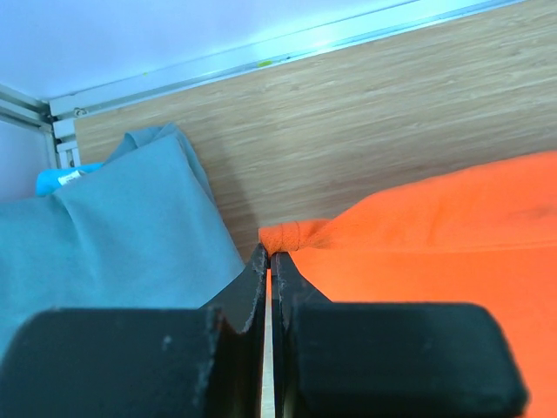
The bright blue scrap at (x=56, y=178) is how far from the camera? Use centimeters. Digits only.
36.4
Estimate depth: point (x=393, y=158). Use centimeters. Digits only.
36.6
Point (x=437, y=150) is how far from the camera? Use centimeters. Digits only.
36.1
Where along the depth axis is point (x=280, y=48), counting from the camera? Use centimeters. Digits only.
40.4
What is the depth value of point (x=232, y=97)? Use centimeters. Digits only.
39.0
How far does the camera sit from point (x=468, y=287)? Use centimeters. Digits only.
22.8
